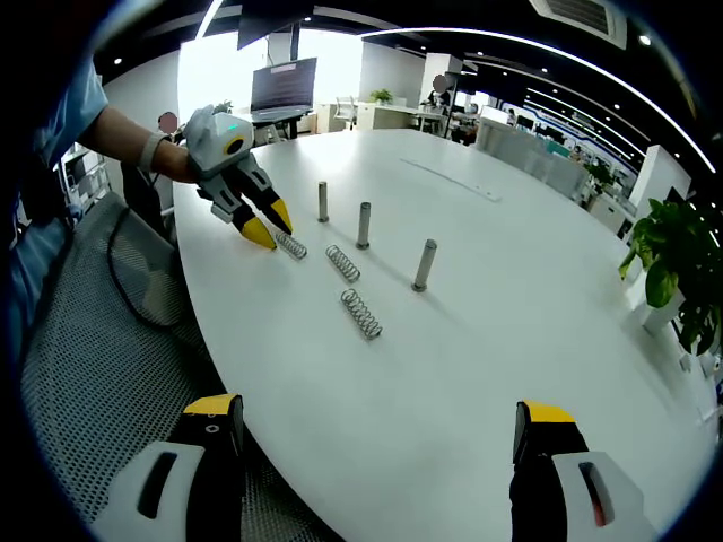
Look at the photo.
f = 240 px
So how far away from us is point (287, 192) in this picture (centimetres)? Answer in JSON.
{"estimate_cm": 39.5}
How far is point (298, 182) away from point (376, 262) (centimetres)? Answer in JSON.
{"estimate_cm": 28.5}
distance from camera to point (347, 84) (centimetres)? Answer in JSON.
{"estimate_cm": 312.9}
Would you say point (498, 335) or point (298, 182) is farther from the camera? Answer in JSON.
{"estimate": "point (298, 182)"}
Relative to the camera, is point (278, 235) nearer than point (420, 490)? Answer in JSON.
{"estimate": false}
